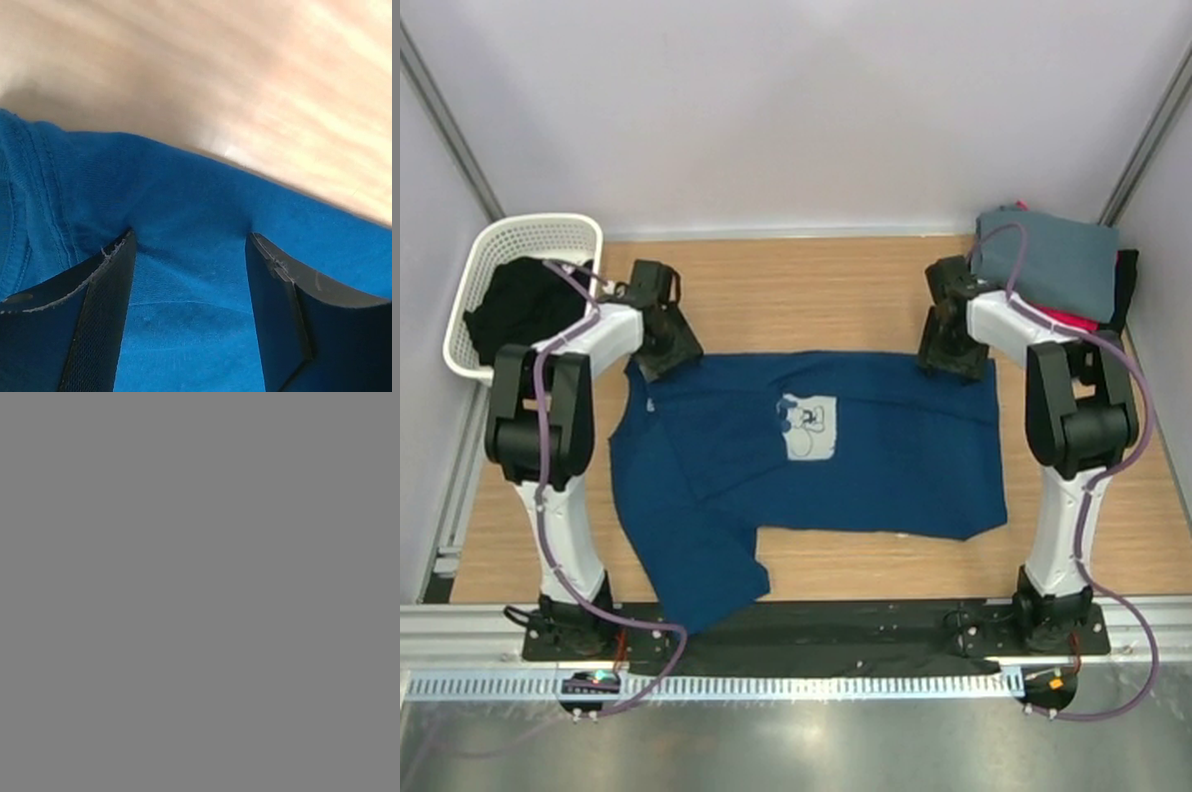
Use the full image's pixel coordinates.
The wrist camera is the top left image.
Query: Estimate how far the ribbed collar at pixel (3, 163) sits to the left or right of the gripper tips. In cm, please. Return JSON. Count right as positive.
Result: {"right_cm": -7.1}
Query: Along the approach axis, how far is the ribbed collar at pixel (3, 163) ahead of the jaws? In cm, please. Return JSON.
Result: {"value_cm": 0.6}
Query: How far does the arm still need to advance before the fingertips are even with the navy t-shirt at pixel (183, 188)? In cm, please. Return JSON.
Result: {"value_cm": 1.5}
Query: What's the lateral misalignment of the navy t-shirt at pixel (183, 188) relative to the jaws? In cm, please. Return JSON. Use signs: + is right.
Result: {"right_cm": -0.4}
